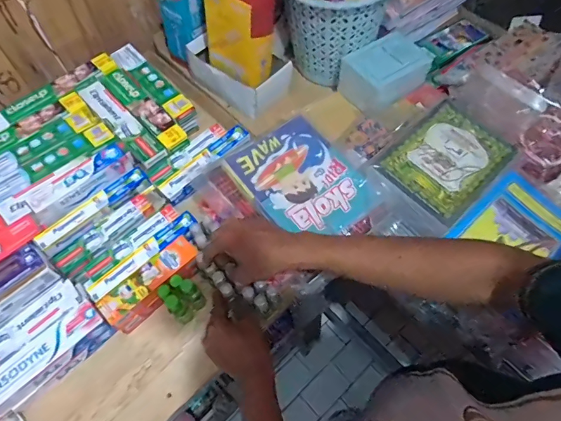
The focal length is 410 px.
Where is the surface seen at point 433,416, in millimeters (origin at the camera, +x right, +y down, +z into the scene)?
(153, 207, 409)

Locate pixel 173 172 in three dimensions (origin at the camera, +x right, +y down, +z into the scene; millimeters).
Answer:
(-188, -68, 736)

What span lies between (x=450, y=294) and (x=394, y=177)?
216 millimetres

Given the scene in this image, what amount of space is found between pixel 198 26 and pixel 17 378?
66.8cm

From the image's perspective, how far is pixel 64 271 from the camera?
0.64 meters

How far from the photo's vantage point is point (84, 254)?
65.5cm

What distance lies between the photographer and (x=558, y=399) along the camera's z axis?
0.30 m

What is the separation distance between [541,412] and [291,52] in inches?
31.61

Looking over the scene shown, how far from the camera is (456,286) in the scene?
1.486ft

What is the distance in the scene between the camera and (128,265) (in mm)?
644

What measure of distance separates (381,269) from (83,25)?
75.3 cm

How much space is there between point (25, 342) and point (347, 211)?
485mm

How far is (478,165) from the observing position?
635 mm

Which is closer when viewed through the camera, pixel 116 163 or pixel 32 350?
pixel 32 350

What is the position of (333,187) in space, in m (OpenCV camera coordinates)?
(0.083, -0.036, 0.637)

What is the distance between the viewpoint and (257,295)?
2.045 feet

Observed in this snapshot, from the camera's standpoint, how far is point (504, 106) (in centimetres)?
67.6

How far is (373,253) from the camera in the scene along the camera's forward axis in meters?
0.49

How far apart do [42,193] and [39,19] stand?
35.3cm

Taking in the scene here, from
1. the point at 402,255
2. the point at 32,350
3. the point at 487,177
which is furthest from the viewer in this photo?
the point at 487,177

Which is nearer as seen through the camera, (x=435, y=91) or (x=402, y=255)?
(x=402, y=255)

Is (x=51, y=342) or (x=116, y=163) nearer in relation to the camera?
(x=51, y=342)

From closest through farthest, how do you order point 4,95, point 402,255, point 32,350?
point 402,255 → point 32,350 → point 4,95
